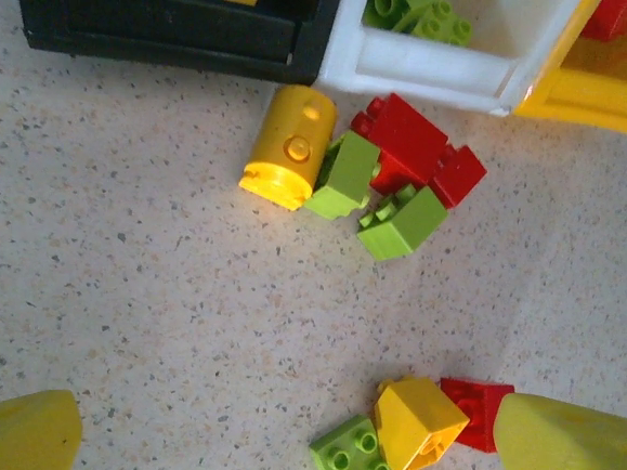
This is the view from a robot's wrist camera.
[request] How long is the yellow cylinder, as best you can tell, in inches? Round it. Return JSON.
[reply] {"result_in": 2}
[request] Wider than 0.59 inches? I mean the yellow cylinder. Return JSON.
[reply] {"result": true}
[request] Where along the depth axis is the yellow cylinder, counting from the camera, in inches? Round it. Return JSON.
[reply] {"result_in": 7}
